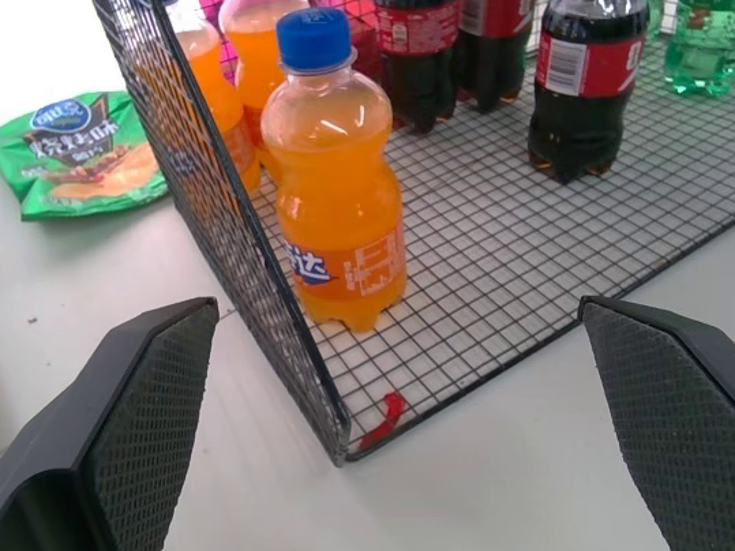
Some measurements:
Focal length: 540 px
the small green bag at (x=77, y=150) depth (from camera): 0.449 meters
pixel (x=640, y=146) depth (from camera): 0.397 meters
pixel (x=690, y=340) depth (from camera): 0.078 meters
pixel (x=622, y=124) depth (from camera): 0.351 meters
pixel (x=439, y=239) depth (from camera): 0.343 meters
